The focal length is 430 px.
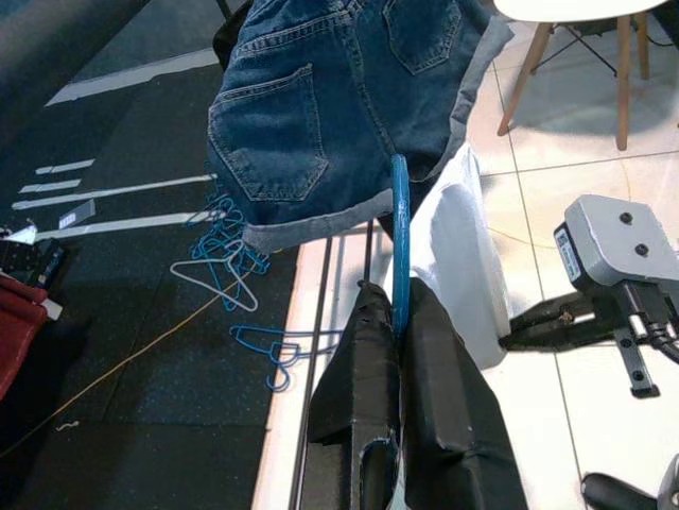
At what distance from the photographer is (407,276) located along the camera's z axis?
7.7 cm

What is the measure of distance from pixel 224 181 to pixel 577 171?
1184 millimetres

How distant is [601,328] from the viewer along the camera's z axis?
0.253m

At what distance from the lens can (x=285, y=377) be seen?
1.046m

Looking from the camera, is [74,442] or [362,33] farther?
[74,442]

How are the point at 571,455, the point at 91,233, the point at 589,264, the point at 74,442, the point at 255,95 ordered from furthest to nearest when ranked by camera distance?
1. the point at 91,233
2. the point at 74,442
3. the point at 571,455
4. the point at 255,95
5. the point at 589,264

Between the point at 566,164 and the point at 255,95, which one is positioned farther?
the point at 566,164

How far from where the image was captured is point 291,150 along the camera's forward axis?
479 millimetres

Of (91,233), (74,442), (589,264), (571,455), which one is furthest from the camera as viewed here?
(91,233)

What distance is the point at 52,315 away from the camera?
52.45 inches

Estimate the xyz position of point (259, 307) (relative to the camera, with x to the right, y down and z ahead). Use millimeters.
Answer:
(-234, 152, 1188)

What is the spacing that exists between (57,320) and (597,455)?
4.865 feet

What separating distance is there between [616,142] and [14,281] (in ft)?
5.656

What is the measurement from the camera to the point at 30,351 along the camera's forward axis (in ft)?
4.170

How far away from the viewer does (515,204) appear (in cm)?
125.8

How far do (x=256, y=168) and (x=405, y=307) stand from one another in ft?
1.344

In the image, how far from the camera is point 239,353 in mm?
1114

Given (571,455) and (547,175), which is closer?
(571,455)

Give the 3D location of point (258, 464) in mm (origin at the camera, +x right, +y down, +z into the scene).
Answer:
(-188, 467, 937)

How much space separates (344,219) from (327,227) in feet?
0.082

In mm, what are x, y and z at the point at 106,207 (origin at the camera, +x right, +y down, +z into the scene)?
(-891, -170, 1598)

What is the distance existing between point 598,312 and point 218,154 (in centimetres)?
37.2

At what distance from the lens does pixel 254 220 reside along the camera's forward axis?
486mm
